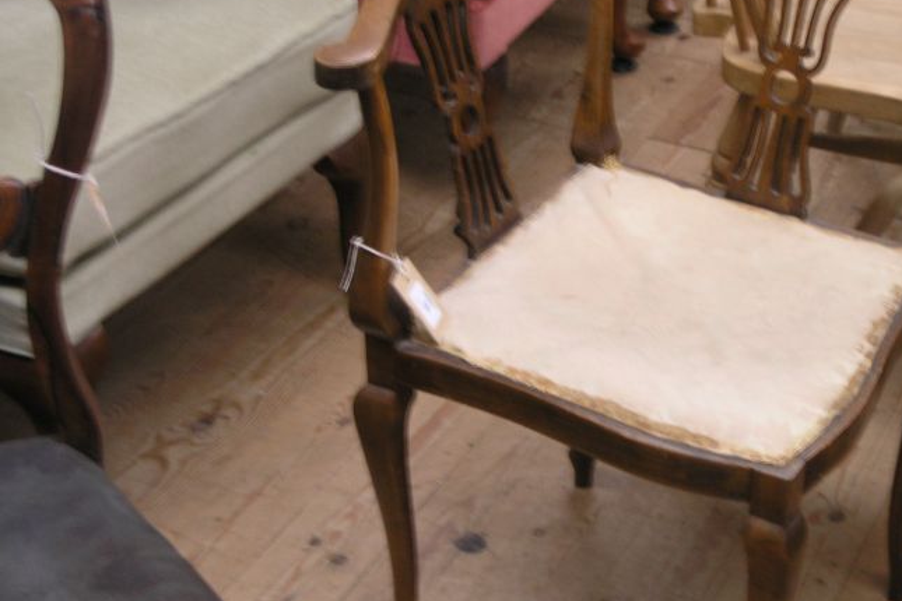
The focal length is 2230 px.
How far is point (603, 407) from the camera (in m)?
1.978
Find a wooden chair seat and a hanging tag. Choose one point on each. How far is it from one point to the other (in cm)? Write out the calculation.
Wooden chair seat: pixel (684, 312), depth ~ 208.3 cm
Hanging tag: pixel (417, 298), depth ~ 202.2 cm
Difference across the image ~ 24.2 cm
Depth difference = 208.3 - 202.2 = 6.1 cm
Total distance = sqrt(difference across the image**2 + depth difference**2) = sqrt(24.2**2 + 6.1**2) = 25.0 cm
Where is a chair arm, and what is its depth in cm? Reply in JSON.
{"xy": [381, 11], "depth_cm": 192.7}
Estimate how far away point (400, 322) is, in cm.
203.7
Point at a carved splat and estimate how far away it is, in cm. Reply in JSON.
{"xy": [462, 109], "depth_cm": 211.0}
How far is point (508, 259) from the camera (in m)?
2.143
